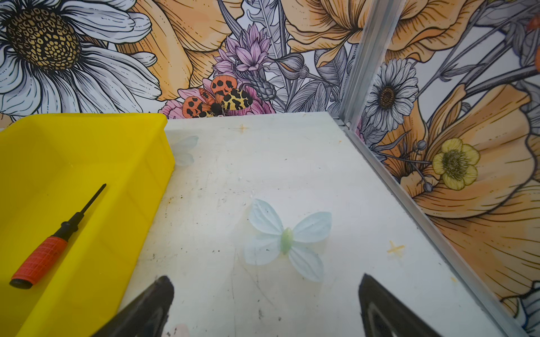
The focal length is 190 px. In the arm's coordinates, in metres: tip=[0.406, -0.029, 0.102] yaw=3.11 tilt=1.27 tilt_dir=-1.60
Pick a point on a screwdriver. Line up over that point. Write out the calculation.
Screwdriver: pixel (42, 259)
Going straight down, the gripper lands at: (261, 326)
Offset right in the picture ≈ -0.207 m
Offset up in the picture ≈ 0.045 m
Picture right, in the arm's axes = (cos(yaw), sin(yaw)) = (cos(3.11), sin(3.11)) = (-1.000, 0.032)
Picture up, in the arm's axes = (-sin(yaw), cos(yaw)) = (-0.032, -1.000)
Move = offset right * picture right + offset up * picture up = -0.207 * (-1.000, 0.032) + 0.045 * (-0.032, -1.000) = (0.206, -0.052) m
Goal = tip + move = (0.406, -0.029) + (0.206, -0.052) = (0.612, -0.081) m
Distance to move = sqrt(0.206^2 + (-0.052)^2) = 0.212 m
Lined up before moving (within 0.02 m)? 0.212 >= 0.02, so no
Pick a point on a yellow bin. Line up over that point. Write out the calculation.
Yellow bin: pixel (66, 153)
Going straight down, the gripper lands at: (261, 326)
Offset right in the picture ≈ -0.281 m
Offset up in the picture ≈ 0.185 m
Picture right, in the arm's axes = (cos(yaw), sin(yaw)) = (cos(3.11), sin(3.11)) = (-1.000, 0.032)
Picture up, in the arm's axes = (-sin(yaw), cos(yaw)) = (-0.032, -1.000)
Move = offset right * picture right + offset up * picture up = -0.281 * (-1.000, 0.032) + 0.185 * (-0.032, -1.000) = (0.275, -0.194) m
Goal = tip + move = (0.406, -0.029) + (0.275, -0.194) = (0.681, -0.223) m
Distance to move = sqrt(0.275^2 + (-0.194)^2) = 0.337 m
Lined up before moving (within 0.02 m)? 0.337 >= 0.02, so no
